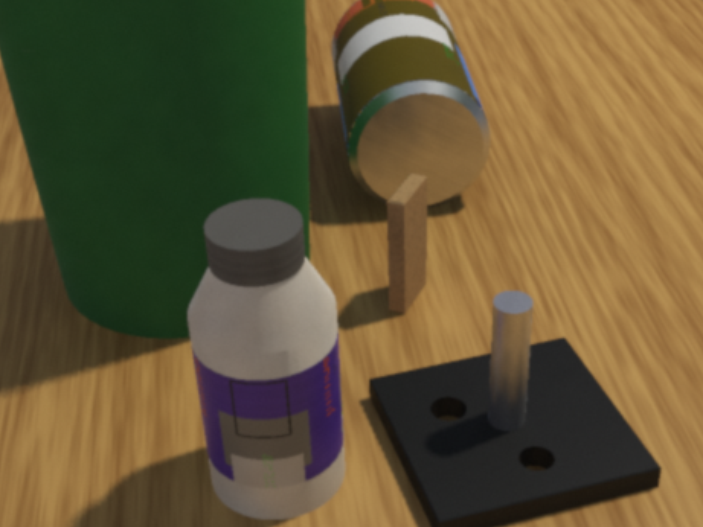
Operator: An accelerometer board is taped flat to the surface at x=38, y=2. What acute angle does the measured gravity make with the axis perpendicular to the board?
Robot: 88 deg
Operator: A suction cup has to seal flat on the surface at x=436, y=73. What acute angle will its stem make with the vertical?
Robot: 16 deg
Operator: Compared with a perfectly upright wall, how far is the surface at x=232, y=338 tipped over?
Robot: 28 deg
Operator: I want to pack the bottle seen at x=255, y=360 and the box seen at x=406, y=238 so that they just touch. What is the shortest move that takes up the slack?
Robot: 8.0 cm
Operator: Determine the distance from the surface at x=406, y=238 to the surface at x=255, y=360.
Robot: 13.1 cm
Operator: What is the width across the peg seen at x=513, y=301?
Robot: 1.3 cm
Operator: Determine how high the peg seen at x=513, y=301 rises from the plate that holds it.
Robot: 5.2 cm
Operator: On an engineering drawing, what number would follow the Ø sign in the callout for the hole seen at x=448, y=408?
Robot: 1.3 cm
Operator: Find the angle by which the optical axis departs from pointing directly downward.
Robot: 56 deg
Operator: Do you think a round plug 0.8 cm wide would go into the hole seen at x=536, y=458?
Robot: yep
